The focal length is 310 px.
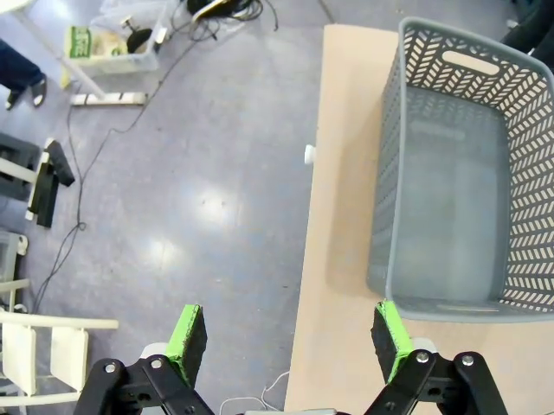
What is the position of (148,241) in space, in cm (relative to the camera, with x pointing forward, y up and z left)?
(127.4, -14.3, 55.9)

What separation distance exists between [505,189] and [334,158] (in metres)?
0.25

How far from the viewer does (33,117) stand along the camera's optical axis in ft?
4.88

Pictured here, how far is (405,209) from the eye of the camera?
363 mm

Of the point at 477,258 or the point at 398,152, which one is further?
the point at 477,258

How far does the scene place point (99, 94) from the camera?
135.2 cm

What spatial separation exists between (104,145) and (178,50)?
62.2 centimetres

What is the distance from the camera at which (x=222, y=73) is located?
4.562ft

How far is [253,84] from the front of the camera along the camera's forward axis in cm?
136.7

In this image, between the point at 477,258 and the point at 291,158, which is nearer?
the point at 477,258

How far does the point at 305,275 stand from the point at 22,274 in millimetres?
1751

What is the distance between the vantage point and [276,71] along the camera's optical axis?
1371mm

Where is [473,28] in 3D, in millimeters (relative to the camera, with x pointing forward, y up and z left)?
(1346, 1048, -1136)

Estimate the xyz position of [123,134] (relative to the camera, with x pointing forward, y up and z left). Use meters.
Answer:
(1.380, 0.363, 0.755)

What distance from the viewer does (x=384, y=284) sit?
0.792ft

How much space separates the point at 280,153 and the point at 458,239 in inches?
39.68

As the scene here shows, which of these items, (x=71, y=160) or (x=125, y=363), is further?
(x=71, y=160)

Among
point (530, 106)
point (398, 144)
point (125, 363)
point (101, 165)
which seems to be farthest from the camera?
point (101, 165)

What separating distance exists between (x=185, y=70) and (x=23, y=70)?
1.21m

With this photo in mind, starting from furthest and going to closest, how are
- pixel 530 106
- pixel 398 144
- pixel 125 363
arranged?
1. pixel 125 363
2. pixel 530 106
3. pixel 398 144

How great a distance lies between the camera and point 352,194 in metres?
0.38

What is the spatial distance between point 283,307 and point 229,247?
319 millimetres

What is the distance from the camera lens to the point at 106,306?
1.24 m
